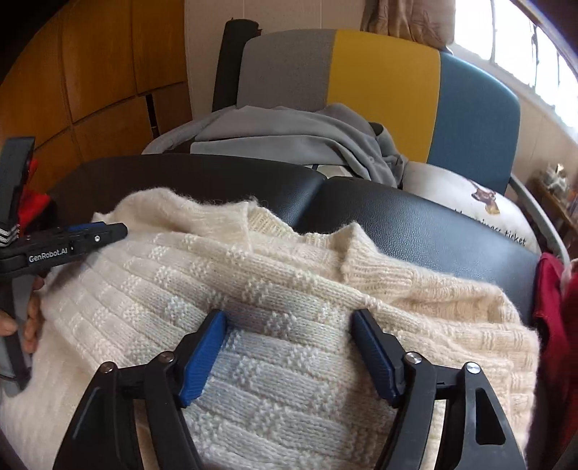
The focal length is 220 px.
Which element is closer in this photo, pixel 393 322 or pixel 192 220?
pixel 393 322

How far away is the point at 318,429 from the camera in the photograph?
0.073 meters

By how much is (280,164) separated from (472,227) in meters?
0.284

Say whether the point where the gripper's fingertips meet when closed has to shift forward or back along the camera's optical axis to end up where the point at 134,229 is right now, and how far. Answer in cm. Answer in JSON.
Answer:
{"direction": "forward", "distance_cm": 4.4}

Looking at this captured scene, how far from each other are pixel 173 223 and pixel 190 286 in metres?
0.068

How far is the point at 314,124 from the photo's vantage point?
1.744ft

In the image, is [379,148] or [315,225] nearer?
[315,225]

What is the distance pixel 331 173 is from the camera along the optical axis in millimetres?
515

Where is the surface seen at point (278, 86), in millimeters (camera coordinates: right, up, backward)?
(-42, 608, -661)

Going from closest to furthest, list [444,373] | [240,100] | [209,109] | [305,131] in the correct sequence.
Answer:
[444,373]
[305,131]
[240,100]
[209,109]

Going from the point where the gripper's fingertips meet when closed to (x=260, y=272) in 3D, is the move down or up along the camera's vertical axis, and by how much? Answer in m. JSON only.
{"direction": "up", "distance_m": 0.024}

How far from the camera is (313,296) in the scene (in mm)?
115

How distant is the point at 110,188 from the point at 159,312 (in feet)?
1.106

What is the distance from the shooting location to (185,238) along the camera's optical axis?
14.6cm

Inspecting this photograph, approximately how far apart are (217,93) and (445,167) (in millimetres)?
993

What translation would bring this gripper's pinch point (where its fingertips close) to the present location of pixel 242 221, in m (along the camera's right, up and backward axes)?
(-0.035, 0.057, -0.029)

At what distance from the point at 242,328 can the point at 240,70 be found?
3.167 ft

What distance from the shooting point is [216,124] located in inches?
24.01

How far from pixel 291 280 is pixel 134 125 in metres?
1.129

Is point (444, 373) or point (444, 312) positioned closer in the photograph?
point (444, 373)

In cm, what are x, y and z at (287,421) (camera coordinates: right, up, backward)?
(-0.1, -7.5, -7.6)

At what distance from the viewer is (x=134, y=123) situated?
2.368 feet

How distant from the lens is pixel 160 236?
0.155m

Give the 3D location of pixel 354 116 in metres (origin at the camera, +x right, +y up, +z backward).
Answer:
(0.197, 0.404, -0.565)

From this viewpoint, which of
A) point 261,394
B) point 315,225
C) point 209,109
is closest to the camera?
point 261,394

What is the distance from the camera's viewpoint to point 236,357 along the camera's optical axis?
0.101 metres

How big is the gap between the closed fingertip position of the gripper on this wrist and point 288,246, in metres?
0.048
